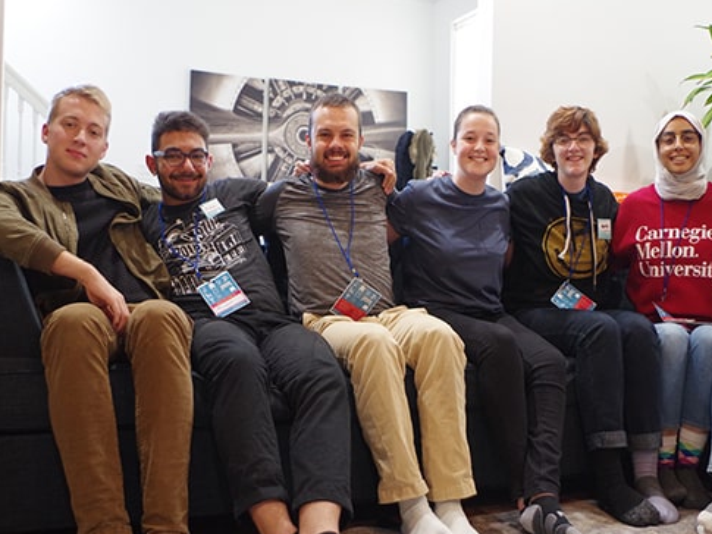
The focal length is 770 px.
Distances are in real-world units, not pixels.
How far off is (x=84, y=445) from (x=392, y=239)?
1.18m

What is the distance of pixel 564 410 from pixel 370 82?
15.9 ft

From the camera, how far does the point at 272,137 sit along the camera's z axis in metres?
6.02

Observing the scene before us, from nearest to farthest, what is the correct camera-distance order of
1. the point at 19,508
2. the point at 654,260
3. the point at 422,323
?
the point at 19,508, the point at 422,323, the point at 654,260

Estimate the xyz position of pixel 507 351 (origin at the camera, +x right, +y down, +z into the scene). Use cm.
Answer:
(40, 22, 202)

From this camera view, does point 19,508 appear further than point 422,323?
No

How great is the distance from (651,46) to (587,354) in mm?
2062

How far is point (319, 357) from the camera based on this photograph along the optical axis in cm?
183

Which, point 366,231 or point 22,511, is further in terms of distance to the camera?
point 366,231

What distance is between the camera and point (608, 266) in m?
2.54

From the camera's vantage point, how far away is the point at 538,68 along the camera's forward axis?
11.1ft

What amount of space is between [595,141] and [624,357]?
0.75 m

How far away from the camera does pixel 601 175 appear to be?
11.2ft

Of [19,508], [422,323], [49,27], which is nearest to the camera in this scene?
[19,508]

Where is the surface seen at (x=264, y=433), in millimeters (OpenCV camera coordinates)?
(-198, 364, 1687)

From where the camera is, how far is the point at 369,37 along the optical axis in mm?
6459

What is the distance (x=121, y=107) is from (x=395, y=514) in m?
4.50

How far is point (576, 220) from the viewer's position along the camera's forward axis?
8.17ft

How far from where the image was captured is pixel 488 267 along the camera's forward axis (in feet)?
7.75

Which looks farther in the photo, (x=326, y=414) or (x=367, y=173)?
(x=367, y=173)

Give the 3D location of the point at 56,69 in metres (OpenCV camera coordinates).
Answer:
(-2.14, -1.41, 5.59)

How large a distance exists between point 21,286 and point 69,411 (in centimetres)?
34

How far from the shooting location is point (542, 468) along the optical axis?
1.92 m
